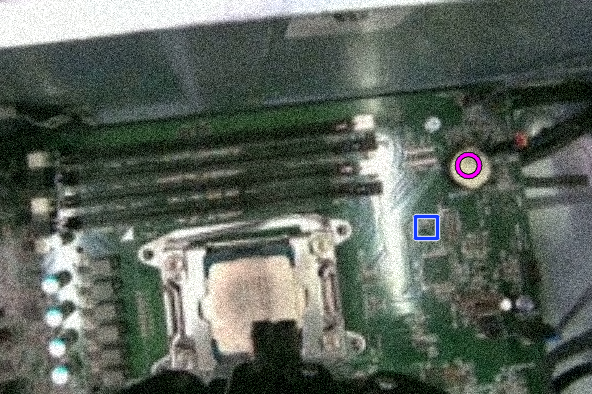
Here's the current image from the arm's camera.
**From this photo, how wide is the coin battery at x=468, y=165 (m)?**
0.023m

